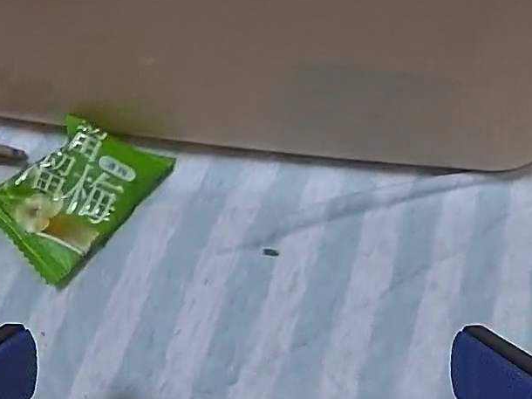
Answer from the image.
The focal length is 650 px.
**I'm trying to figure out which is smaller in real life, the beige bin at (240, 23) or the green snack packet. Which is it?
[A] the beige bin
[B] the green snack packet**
B

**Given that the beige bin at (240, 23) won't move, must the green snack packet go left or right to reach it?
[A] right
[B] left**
A

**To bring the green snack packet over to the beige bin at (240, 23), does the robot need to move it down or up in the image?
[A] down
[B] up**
B

